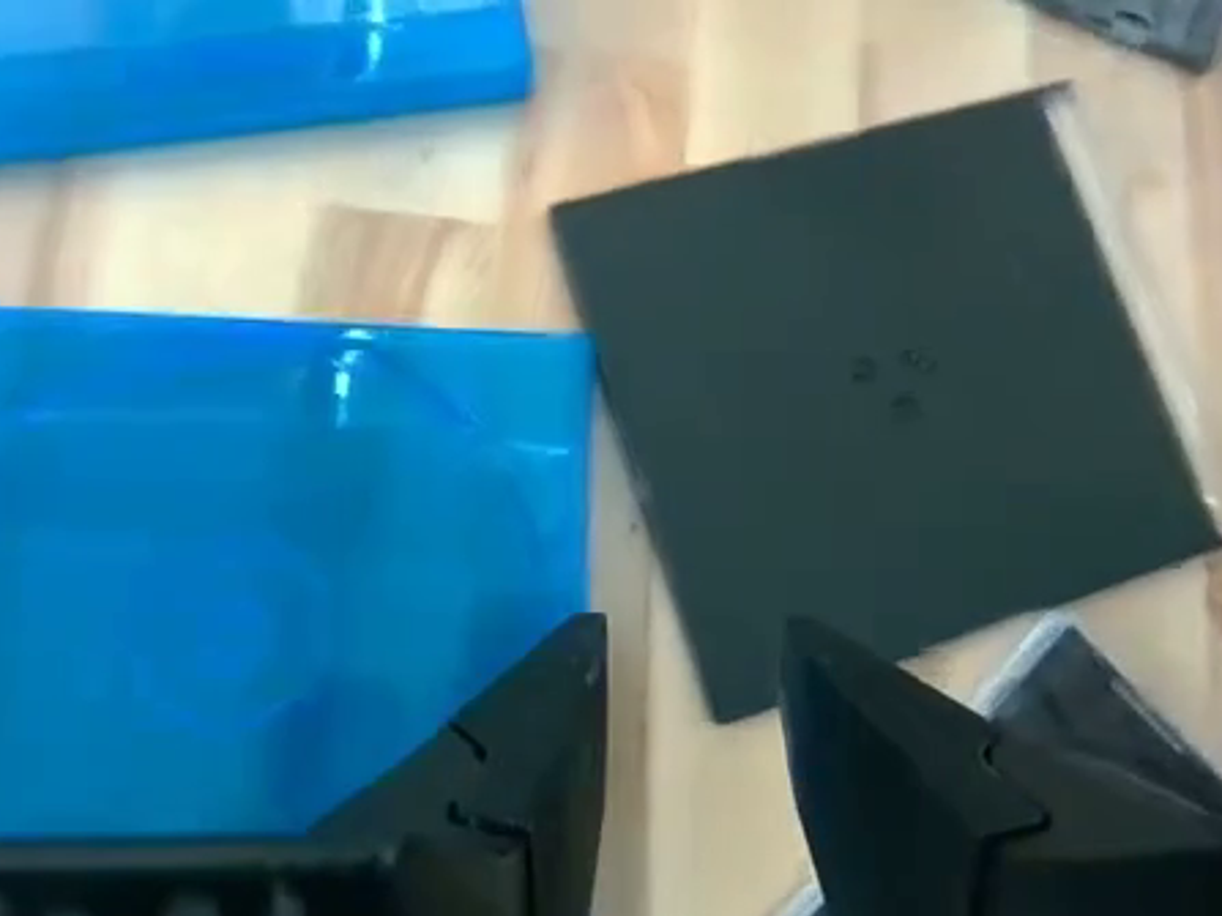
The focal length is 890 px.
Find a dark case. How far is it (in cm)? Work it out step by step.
Position in the image: (900, 386)
Endpoints: (807, 147), (974, 633)
Apparent size = sqrt((974 - 807)^2 + (633 - 147)^2) = 514 px
Real size ≈ 13.7 cm
Distance = focal length * real size / apparent size = 890 * 13.7 / 514 = 23.7 cm
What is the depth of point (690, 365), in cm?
22.6
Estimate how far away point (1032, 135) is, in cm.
25.3
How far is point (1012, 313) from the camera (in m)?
0.242
